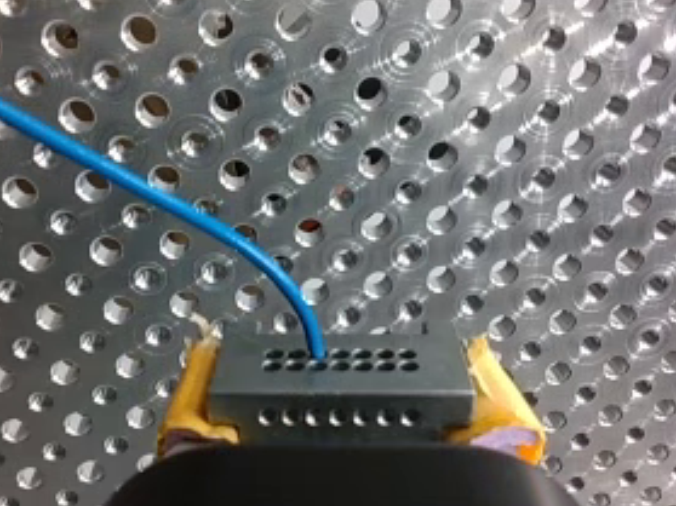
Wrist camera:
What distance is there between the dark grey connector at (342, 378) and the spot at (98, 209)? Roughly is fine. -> Roughly 5 inches.
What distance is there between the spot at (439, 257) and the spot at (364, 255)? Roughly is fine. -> Roughly 1 inch.
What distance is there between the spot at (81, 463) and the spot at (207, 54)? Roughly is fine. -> Roughly 6 inches.
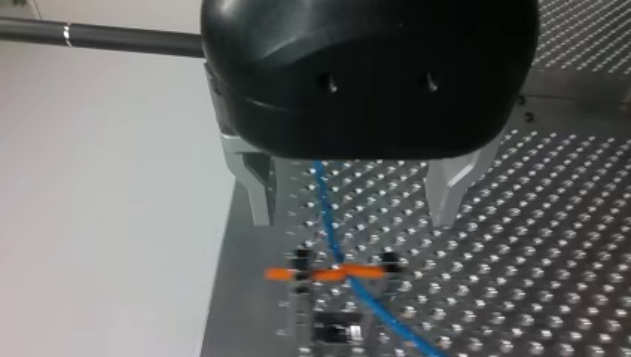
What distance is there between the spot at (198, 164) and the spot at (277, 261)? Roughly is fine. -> Roughly 6 inches.
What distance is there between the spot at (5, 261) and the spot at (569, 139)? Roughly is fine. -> Roughly 20 inches.
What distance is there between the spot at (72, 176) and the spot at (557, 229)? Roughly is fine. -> Roughly 16 inches.
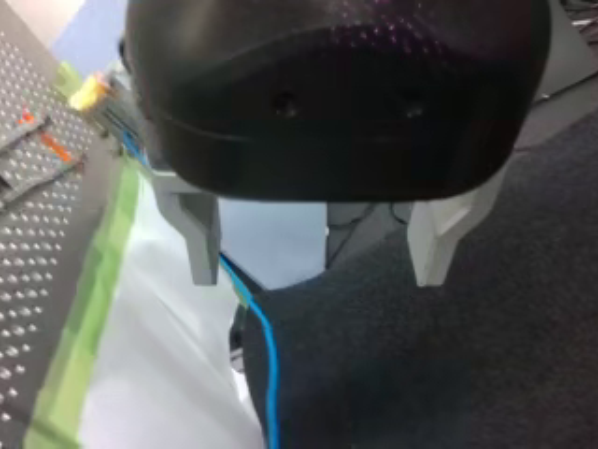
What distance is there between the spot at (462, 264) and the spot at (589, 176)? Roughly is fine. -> Roughly 8 inches.
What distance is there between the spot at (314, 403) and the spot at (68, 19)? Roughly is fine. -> Roughly 25 inches.
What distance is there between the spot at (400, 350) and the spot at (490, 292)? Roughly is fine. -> Roughly 5 inches.
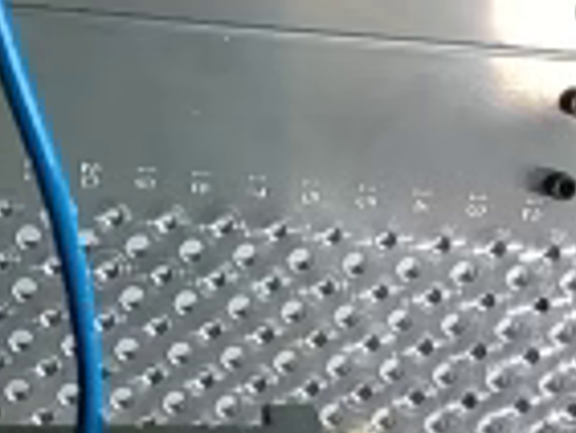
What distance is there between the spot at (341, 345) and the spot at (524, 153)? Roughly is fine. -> Roughly 4 inches.
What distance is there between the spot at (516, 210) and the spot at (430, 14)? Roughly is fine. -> Roughly 3 inches.
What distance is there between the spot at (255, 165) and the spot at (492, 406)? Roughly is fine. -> Roughly 5 inches.
